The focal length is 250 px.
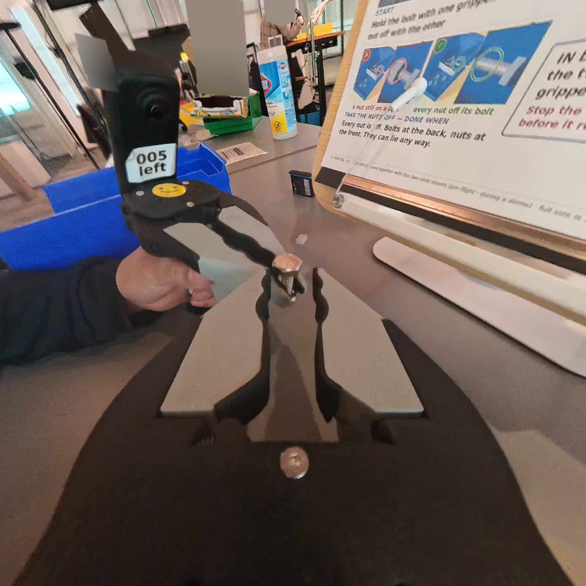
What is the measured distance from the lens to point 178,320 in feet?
0.908

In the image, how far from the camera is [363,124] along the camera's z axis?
0.210m

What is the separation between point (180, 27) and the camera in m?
4.434

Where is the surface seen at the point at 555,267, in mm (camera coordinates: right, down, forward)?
(126, -12, 118)

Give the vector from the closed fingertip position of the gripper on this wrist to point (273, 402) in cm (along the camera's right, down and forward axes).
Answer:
(-1.5, 9.8, 3.7)

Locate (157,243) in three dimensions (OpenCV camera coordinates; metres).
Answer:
(-0.090, -0.033, 0.162)

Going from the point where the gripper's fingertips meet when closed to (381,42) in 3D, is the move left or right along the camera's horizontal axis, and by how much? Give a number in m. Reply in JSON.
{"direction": "right", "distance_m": 0.069}

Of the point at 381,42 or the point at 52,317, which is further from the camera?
the point at 52,317

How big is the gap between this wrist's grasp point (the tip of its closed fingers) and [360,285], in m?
0.134

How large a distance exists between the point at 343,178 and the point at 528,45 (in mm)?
127

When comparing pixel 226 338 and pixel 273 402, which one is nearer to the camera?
pixel 226 338

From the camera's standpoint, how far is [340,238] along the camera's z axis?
33.7 centimetres

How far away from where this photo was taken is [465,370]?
182 mm

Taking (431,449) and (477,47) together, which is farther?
(477,47)

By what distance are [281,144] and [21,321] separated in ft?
2.470

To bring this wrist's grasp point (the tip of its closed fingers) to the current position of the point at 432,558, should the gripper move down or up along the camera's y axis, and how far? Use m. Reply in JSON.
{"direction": "down", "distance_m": 0.056}

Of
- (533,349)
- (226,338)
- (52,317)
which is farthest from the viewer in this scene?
(52,317)

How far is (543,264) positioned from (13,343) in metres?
0.401

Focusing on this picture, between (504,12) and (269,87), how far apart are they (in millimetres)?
748

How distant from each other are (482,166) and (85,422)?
1.127 ft

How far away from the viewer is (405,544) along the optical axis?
4.0 centimetres

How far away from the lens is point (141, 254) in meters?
0.217

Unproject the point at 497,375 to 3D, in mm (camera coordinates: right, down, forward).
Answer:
(146, 59, 176)

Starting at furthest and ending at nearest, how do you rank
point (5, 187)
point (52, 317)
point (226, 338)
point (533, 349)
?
point (5, 187) > point (52, 317) > point (533, 349) > point (226, 338)

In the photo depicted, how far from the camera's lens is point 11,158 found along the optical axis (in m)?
4.033

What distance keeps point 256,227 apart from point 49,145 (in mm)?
7149

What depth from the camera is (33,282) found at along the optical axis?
0.239 meters
